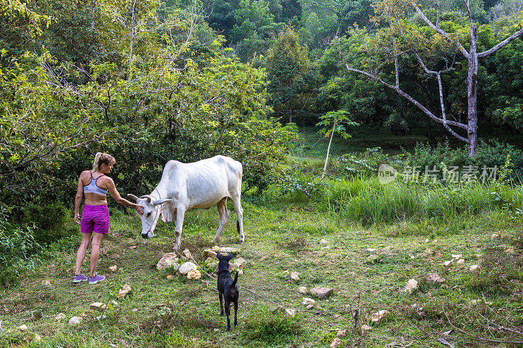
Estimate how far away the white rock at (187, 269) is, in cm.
508.6
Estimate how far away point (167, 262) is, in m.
5.398
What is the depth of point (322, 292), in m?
4.516
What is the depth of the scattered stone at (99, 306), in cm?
410.5
